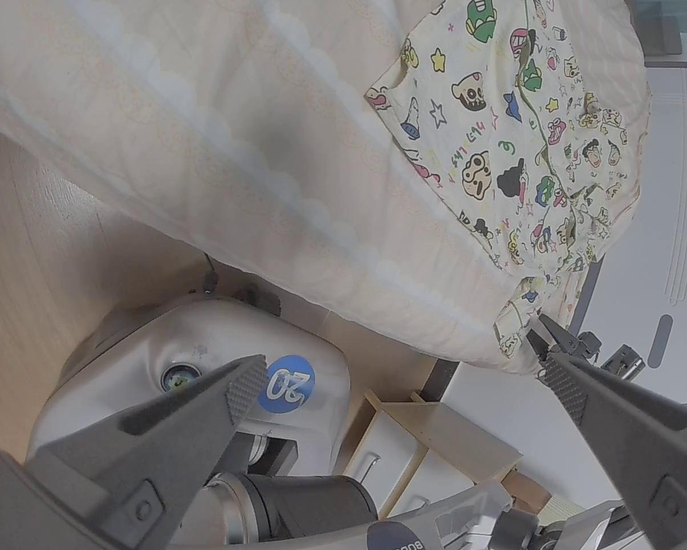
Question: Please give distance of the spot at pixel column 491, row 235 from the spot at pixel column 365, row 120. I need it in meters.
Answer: Roughly 0.211 meters.

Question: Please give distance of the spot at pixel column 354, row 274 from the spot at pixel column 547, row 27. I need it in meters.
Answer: Roughly 0.467 meters.

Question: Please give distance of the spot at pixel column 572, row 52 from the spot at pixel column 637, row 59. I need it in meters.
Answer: Roughly 0.486 meters.

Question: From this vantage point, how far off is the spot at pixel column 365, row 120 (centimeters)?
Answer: Roughly 19.2 centimeters.

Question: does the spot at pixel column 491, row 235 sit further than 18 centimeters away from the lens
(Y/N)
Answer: Y.

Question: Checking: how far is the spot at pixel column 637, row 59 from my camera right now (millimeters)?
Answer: Roughly 412 millimeters.

